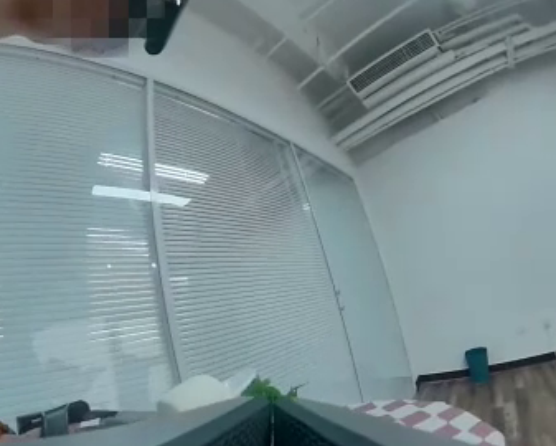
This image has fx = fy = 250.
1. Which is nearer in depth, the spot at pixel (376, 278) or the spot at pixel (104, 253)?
the spot at pixel (104, 253)
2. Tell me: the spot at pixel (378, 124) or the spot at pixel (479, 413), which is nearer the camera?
the spot at pixel (479, 413)
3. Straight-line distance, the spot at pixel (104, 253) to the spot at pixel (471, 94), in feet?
11.2 feet
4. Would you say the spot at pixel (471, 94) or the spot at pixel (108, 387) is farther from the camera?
the spot at pixel (471, 94)
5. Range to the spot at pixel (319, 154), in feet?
7.5 feet
